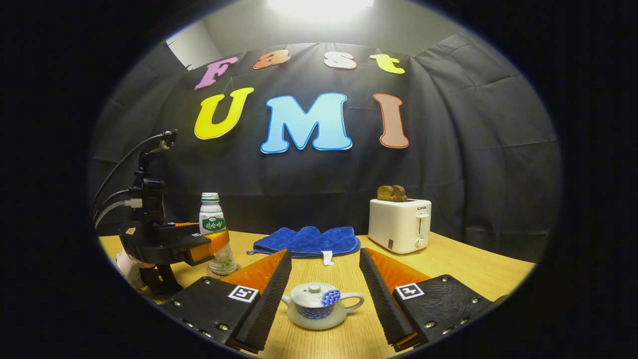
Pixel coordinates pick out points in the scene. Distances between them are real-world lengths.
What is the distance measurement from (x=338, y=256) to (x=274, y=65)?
3.760ft

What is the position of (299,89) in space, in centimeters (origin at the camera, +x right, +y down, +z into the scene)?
(-10.3, -52.5, 66.4)

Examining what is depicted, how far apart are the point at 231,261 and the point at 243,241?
0.26 meters

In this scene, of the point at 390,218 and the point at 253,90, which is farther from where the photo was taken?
the point at 253,90

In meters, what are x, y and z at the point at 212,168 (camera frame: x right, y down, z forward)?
(-0.476, -0.073, 0.583)

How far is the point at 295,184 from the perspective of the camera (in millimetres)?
602

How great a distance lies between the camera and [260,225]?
589 millimetres

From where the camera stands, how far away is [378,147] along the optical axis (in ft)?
2.11

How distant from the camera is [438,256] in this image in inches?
11.14

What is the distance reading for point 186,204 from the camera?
55.7 centimetres

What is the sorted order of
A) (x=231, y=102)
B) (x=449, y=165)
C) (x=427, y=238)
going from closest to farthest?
(x=427, y=238) → (x=449, y=165) → (x=231, y=102)

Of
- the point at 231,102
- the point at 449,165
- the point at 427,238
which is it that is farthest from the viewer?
the point at 231,102

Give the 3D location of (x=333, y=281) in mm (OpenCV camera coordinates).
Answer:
(25, 213, 251)

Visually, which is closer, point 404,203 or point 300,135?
point 404,203

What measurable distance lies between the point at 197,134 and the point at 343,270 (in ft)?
2.71

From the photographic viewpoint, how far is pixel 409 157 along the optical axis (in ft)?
2.13

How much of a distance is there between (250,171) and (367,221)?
1.708 feet

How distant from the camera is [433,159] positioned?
0.62 meters

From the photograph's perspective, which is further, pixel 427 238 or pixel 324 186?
pixel 324 186

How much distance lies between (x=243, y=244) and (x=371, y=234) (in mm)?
430

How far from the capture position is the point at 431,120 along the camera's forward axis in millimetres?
632

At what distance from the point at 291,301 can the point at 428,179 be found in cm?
75.3

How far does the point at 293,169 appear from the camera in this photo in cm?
60.5
